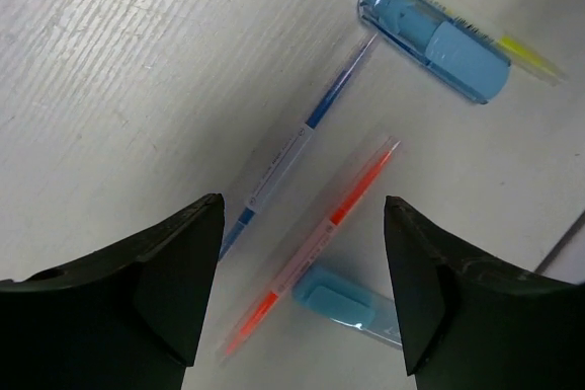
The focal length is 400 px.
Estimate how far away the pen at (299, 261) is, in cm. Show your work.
True size ≈ 14.8 cm
Endpoints: (226, 353), (398, 141)
Size in pixels = √((398 - 226)² + (353 - 141)²) = 273 px
Depth = focal length · true size / size in pixels = 400 · 14.8 / 273 = 21.7 cm
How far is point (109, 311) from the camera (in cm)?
7.0
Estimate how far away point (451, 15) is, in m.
0.19
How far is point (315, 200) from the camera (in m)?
0.20
